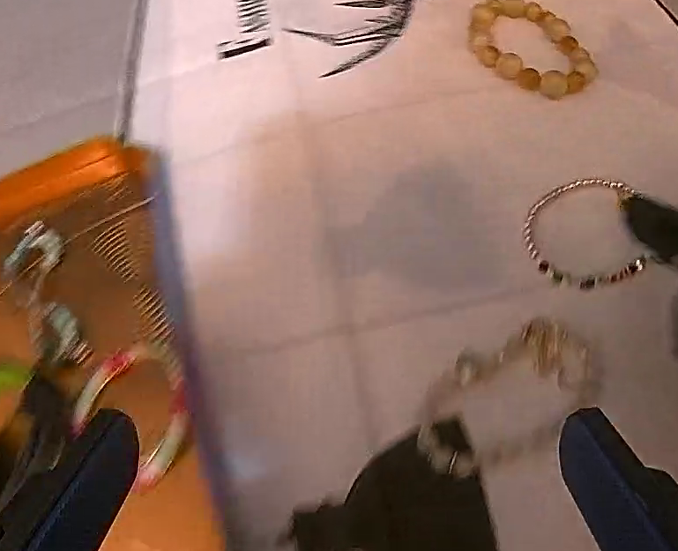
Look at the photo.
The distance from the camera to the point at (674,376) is 0.168 m.
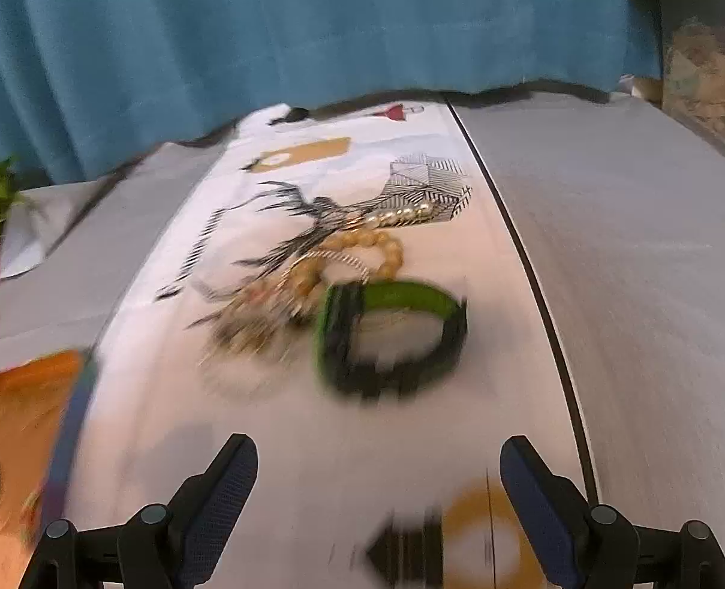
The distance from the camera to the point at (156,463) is 0.160 m.
